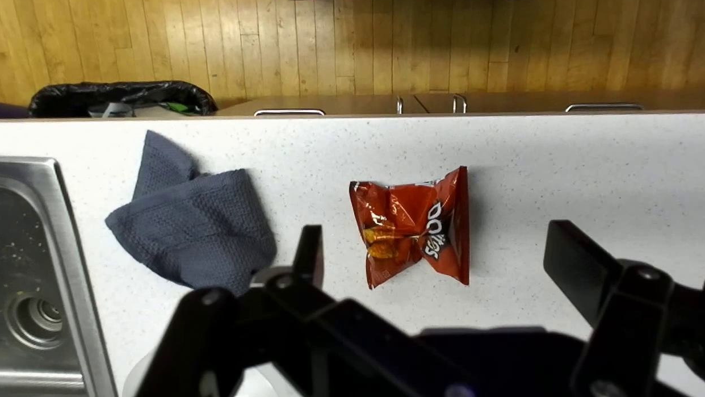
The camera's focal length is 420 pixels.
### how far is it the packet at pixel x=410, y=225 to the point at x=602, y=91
The direct distance between the packet at pixel x=410, y=225 and the point at x=602, y=91 works out to 1.199 m.

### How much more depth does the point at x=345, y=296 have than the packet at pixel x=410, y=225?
Behind the packet at pixel x=410, y=225, at a greater camera distance, sits the point at x=345, y=296, by 0.082 m.

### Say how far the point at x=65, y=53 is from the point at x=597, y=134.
The distance separating the point at x=65, y=53 and the point at x=597, y=134 is roughly 1.579 m.

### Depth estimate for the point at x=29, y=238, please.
The distance from the camera to the point at x=29, y=238 comes out to 0.540 m.

